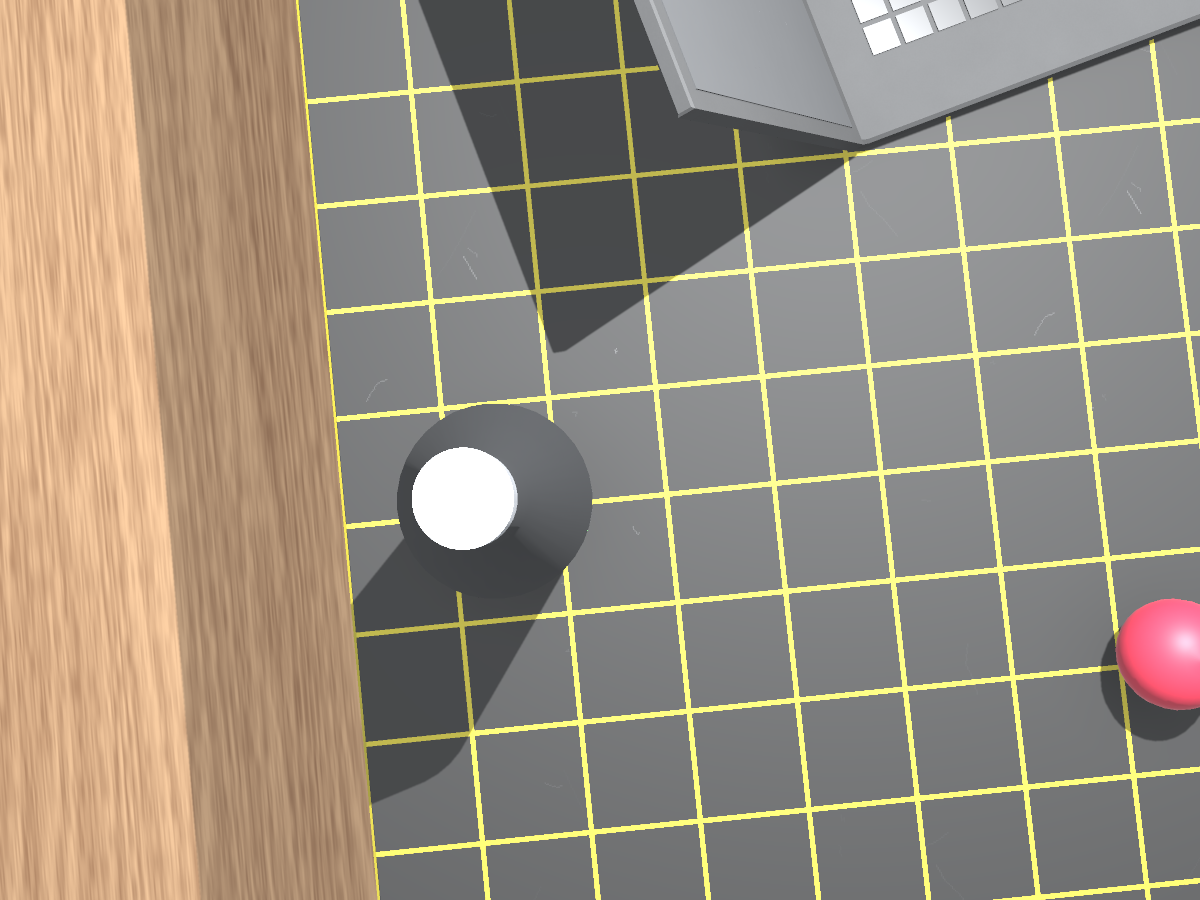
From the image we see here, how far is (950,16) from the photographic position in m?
0.656

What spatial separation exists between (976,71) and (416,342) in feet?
1.108

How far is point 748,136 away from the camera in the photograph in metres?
0.665

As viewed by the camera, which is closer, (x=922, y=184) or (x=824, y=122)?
(x=824, y=122)

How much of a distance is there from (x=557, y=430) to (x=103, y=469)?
1.191 meters

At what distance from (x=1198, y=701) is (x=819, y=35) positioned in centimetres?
39.8

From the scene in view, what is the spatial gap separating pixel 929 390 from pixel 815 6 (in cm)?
21.8

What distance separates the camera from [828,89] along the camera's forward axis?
631 millimetres

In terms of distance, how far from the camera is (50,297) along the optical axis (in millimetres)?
1506

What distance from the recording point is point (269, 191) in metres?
1.514

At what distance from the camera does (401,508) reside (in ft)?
1.518

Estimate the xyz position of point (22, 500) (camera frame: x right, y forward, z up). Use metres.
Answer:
(-0.714, 1.494, -0.062)

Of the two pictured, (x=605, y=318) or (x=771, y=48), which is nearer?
(x=771, y=48)

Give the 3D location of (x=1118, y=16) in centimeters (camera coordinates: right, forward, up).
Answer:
(28.2, 65.7, 23.6)

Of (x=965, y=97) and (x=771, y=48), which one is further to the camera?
(x=965, y=97)

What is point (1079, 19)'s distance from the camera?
657 millimetres

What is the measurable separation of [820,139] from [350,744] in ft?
3.614

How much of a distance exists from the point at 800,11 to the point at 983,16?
4.11 inches

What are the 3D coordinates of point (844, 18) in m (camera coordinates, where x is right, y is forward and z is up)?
(0.133, 0.656, 0.234)

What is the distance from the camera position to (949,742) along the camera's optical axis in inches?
25.61

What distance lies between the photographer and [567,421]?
657mm
